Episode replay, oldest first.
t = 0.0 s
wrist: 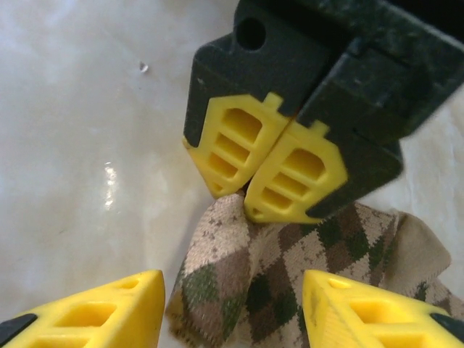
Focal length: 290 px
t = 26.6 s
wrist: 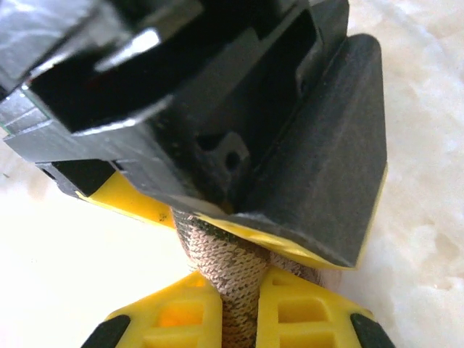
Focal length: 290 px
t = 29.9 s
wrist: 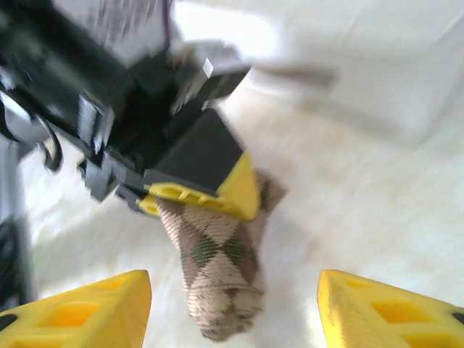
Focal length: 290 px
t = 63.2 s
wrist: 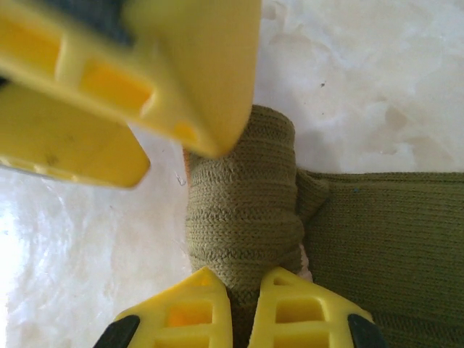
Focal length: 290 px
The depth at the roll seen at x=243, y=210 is 83 millimetres.
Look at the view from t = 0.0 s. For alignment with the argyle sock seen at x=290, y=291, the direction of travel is right.
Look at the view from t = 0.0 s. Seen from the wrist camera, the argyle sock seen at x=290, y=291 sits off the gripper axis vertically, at 28 millimetres down.
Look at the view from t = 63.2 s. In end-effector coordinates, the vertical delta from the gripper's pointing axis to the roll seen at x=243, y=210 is 28 millimetres up.
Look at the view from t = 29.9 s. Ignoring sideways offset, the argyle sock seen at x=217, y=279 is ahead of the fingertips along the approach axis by 33 millimetres.
